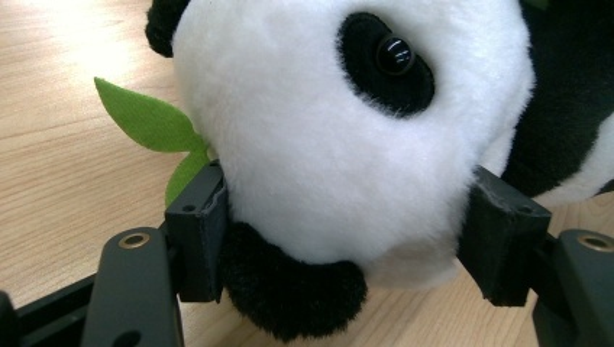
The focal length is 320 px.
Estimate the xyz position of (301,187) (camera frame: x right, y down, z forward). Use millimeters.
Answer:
(-1, 4, 86)

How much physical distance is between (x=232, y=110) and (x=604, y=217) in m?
0.255

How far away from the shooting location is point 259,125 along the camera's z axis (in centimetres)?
8.8

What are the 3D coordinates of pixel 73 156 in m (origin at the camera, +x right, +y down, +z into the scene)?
(-0.101, -0.007, 0.135)

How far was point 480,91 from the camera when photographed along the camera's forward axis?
0.088 m

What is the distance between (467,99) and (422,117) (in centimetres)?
1.4

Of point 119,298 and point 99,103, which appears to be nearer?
point 119,298

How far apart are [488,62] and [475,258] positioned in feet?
0.176

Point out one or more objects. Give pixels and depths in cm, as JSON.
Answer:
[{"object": "black ear", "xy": [293, 297], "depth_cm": 8.7}, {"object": "glossy bead eye", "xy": [394, 51], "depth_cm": 8.7}]

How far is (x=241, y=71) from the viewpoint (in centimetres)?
8.8

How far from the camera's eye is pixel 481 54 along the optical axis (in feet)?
0.283

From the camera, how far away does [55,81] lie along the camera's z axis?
155mm

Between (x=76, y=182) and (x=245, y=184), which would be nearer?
(x=245, y=184)

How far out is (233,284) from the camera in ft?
0.257

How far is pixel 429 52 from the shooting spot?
0.286 feet

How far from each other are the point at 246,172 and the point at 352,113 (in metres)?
0.034

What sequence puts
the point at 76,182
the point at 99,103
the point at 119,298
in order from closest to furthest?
the point at 119,298
the point at 76,182
the point at 99,103

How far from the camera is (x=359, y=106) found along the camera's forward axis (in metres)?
0.084
